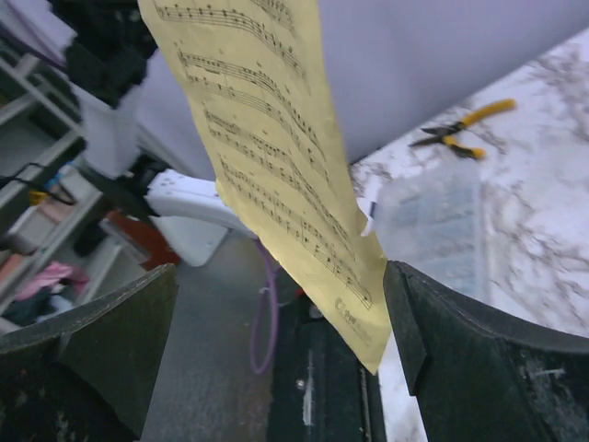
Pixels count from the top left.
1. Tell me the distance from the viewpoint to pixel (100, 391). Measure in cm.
9.1 centimeters
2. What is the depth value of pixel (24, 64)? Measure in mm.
2106 millimeters
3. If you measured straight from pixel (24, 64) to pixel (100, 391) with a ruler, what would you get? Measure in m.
2.732 meters
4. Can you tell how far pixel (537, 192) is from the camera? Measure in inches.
16.0 inches
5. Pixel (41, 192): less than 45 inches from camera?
no
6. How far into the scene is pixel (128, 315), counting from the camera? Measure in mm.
105 millimeters
